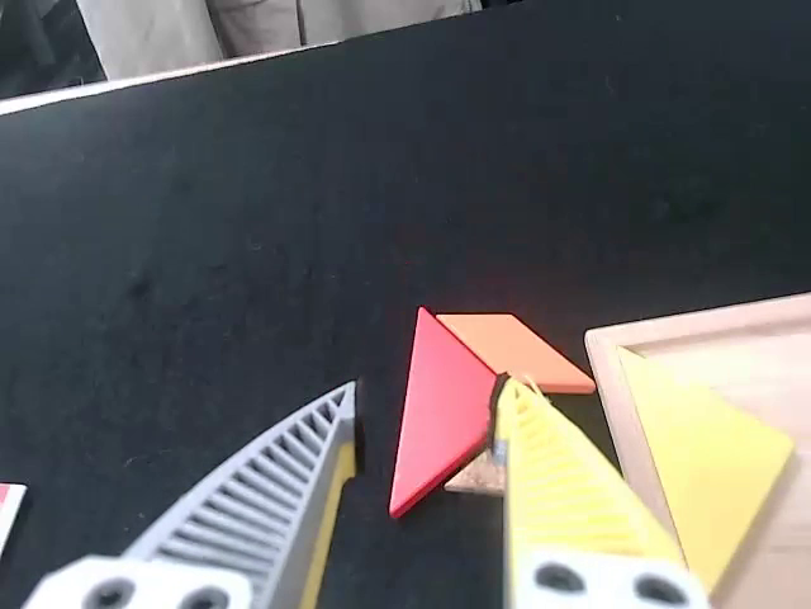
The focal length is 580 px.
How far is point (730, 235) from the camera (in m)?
0.262
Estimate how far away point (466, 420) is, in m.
0.226
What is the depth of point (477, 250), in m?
0.282
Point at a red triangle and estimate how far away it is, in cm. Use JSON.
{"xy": [437, 420], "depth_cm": 22.8}
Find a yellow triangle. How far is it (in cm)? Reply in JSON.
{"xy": [703, 458], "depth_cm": 20.9}
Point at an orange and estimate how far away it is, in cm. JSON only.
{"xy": [513, 349], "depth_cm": 24.4}
